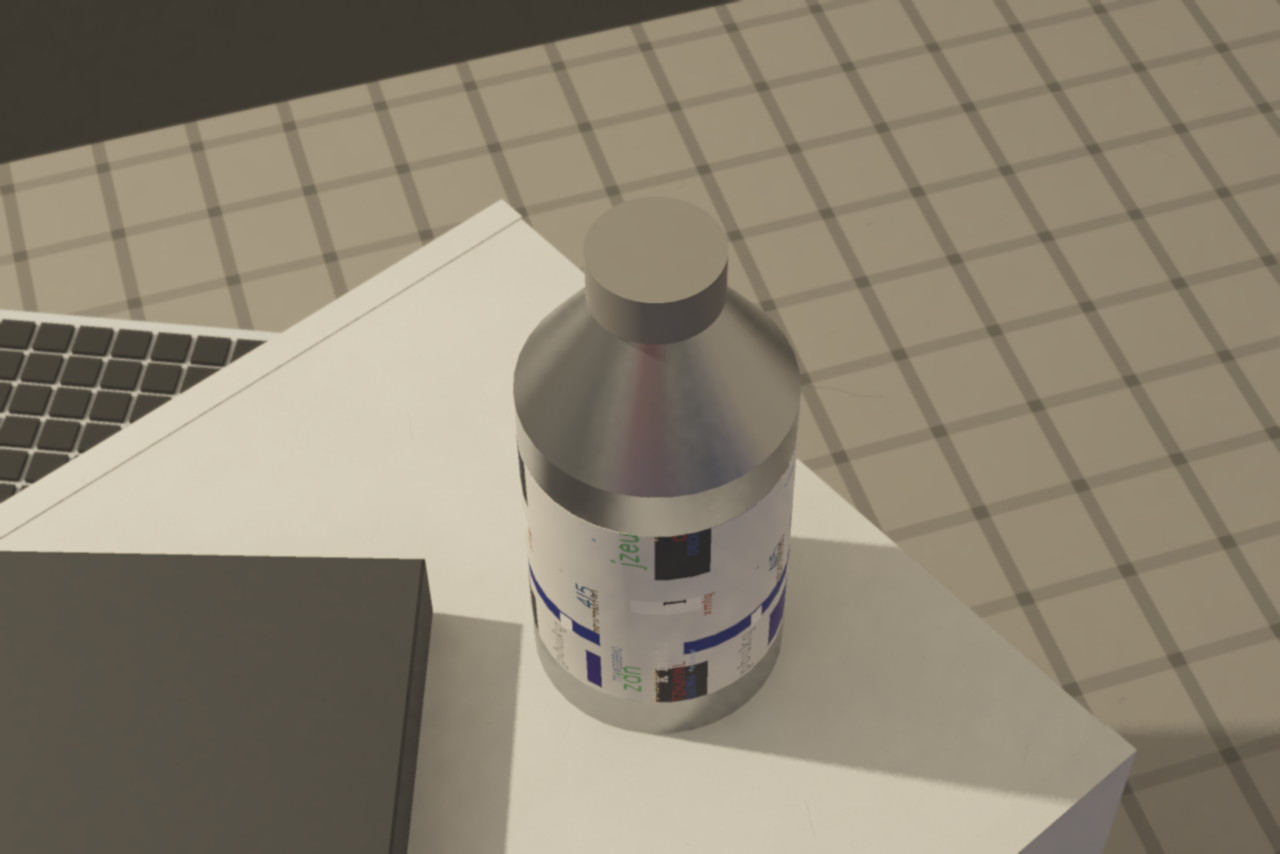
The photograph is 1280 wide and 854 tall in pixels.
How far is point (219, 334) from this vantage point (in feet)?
3.387

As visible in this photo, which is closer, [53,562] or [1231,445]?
[53,562]

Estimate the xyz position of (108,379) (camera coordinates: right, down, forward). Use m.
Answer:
(-0.247, -0.022, 1.012)

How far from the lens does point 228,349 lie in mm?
1025

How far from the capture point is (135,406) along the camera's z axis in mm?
1002

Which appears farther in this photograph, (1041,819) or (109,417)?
(109,417)

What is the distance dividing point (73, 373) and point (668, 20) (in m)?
0.383

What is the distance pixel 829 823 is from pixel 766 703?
36mm

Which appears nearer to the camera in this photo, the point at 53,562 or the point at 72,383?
the point at 53,562

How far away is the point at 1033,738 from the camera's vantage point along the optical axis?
1.773 feet

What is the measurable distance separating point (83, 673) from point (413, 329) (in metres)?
0.150

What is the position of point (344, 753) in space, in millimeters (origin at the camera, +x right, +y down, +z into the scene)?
(-69, 77, 511)

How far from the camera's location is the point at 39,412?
100.0cm

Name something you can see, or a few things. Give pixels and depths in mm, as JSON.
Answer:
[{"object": "bottle", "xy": [657, 476], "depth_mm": 463}]

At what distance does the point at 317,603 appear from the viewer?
538 millimetres

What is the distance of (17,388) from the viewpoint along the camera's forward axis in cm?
100.9

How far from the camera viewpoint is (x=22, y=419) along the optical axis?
39.28 inches

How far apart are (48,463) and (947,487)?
1.333 feet
